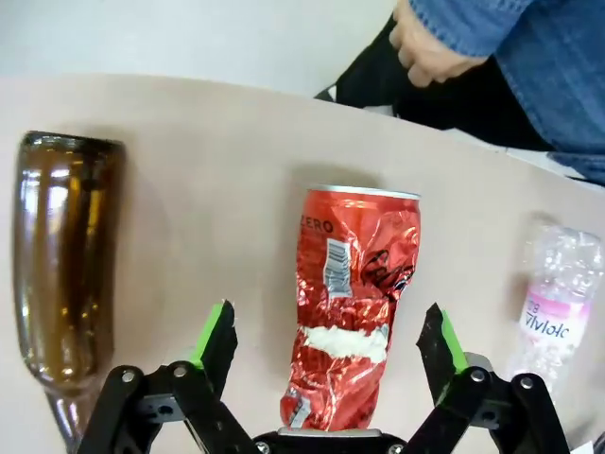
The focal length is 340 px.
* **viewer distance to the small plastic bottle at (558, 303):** 173 millimetres
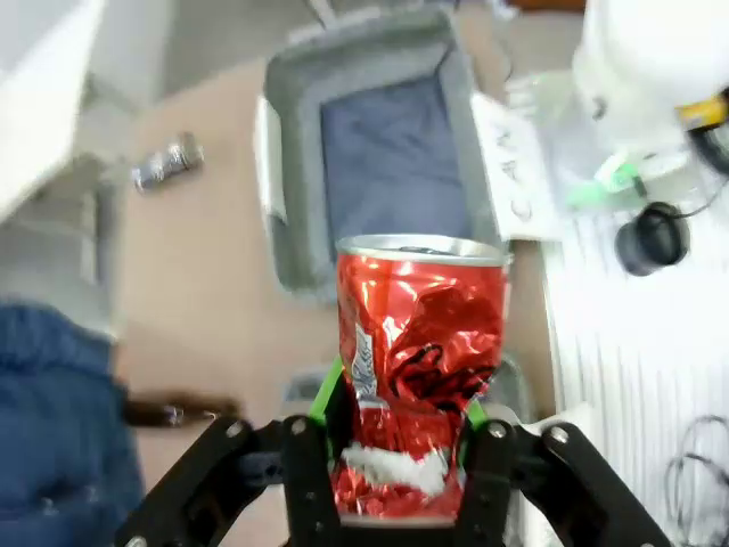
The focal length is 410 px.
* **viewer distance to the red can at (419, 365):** 101 millimetres
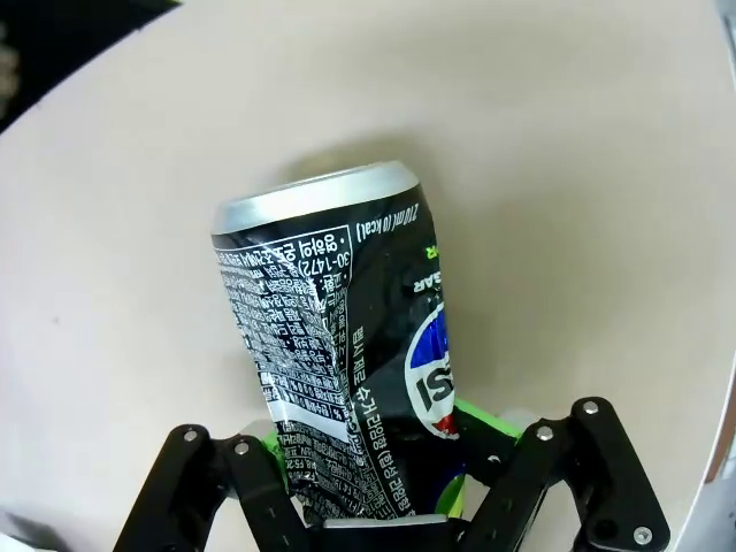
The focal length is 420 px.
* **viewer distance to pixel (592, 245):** 124 millimetres
